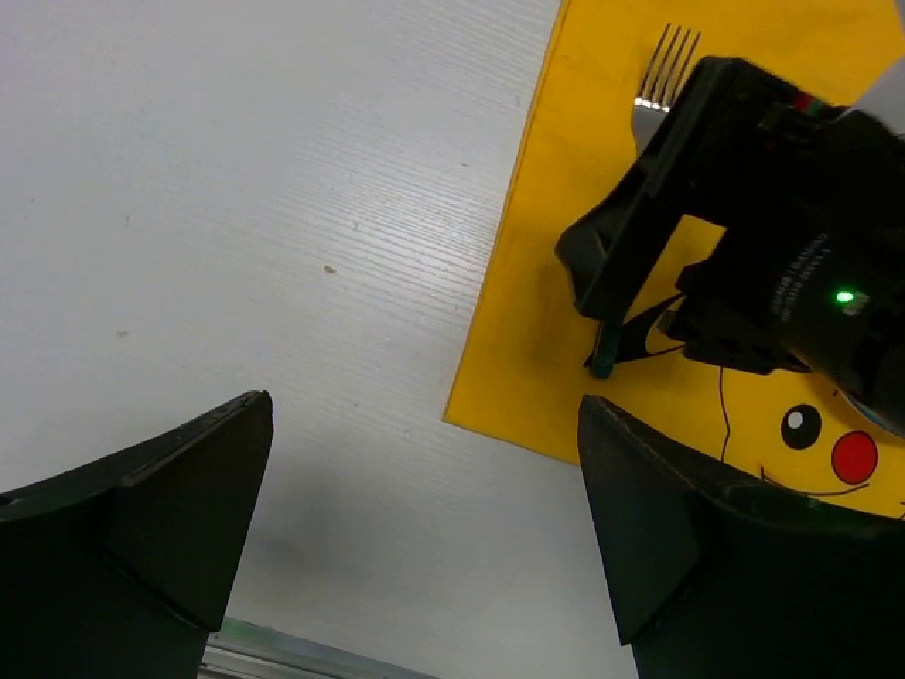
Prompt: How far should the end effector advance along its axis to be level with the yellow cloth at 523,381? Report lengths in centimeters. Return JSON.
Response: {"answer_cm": 11.2}

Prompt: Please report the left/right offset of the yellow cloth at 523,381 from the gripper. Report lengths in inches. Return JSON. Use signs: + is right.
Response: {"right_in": 2.1}

